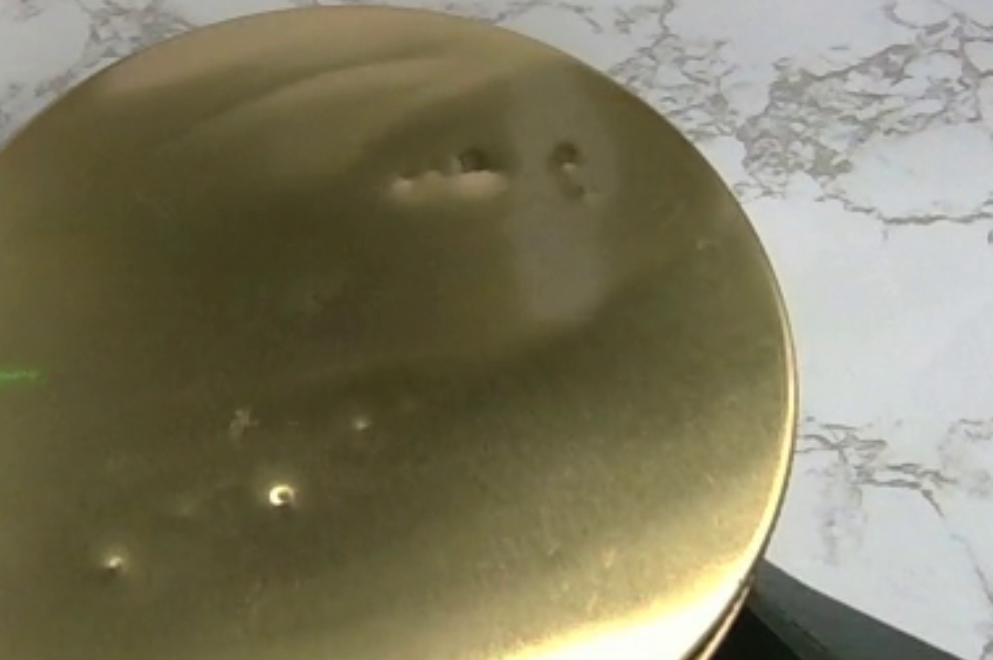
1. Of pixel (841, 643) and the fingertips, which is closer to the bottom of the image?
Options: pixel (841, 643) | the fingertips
pixel (841, 643)
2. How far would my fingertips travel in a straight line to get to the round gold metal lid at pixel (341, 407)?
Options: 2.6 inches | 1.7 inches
2.6 inches
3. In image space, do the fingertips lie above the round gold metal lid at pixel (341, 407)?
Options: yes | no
no
